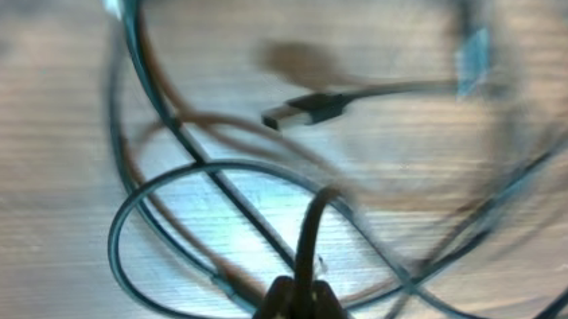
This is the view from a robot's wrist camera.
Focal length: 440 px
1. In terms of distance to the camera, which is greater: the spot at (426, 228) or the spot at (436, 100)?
spot at (426, 228)
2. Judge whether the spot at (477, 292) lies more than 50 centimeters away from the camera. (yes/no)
No.
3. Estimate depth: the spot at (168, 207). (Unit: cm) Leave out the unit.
18.8
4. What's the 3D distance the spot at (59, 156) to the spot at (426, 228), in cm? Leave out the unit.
16.1
